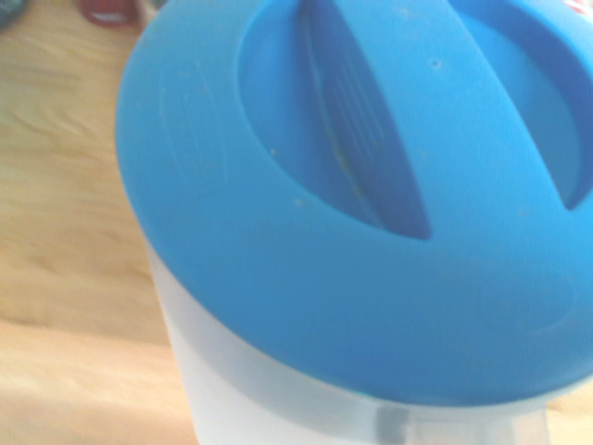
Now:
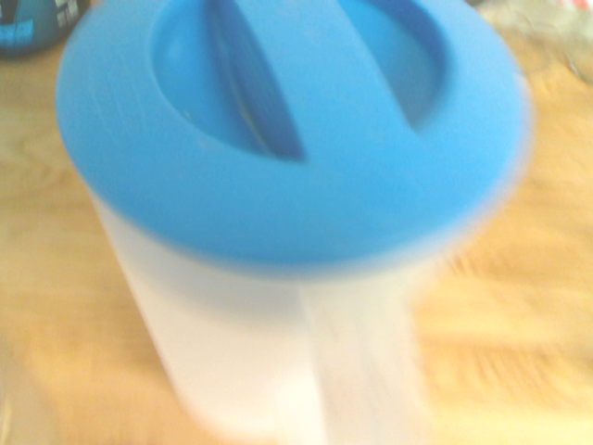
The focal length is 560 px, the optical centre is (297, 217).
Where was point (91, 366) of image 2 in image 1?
[17, 256]
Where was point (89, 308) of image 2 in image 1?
[18, 219]
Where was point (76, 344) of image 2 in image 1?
[8, 242]
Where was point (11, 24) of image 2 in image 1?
out of view
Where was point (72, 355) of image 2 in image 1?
[5, 248]
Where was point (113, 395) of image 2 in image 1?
[30, 274]
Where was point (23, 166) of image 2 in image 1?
out of view
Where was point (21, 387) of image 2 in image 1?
out of view
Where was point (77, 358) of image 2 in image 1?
[8, 250]
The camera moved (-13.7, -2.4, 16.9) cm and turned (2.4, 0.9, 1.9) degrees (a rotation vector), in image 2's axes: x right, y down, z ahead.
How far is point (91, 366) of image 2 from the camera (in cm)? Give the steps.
Same point in image 1: (17, 256)
Lens distortion: small
With the camera's turn undone = (17, 256) rotated by (-2.4, -0.9, -1.9) degrees = (7, 290)
Shift in x = 7 - 91 = -84 px
Pixels from centre = 7 - 297 = -290 px
Depth = (focal length · move right - pixels from centre · move ahead) / shift = (560 · (-13.7) - (-290) · 16.9) / (-84) = (-7672 - (-4901)) / (-84) = -2771 / (-84) = 33.0 cm
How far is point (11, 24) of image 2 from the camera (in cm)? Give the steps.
Same point in image 1: out of view, so can't triangulate
Estimated depth ≈ 42.5 cm
